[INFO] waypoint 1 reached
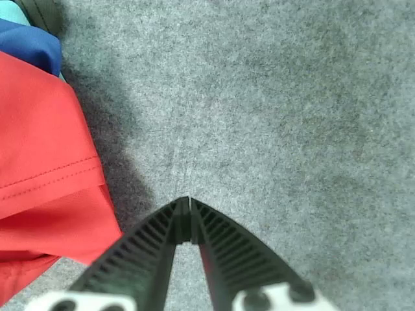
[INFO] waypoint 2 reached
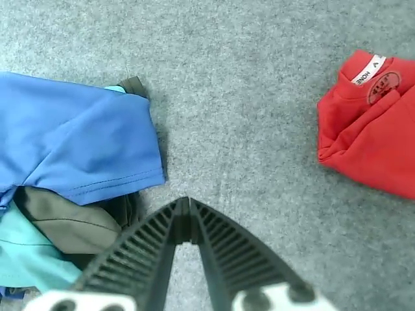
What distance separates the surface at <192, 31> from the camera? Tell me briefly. Depth: 31.9 cm.
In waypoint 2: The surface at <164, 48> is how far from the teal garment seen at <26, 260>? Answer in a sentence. I'd say 24.2 cm.
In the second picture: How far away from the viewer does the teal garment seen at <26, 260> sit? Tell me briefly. Maybe 24.5 cm.
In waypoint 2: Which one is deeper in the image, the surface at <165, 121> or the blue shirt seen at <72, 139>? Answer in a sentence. That's the surface at <165, 121>.
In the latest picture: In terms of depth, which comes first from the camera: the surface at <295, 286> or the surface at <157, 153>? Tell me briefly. the surface at <295, 286>
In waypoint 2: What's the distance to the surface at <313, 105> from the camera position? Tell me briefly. Estimated at 29.2 cm.
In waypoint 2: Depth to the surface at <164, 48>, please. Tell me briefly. Approximately 32.2 cm.
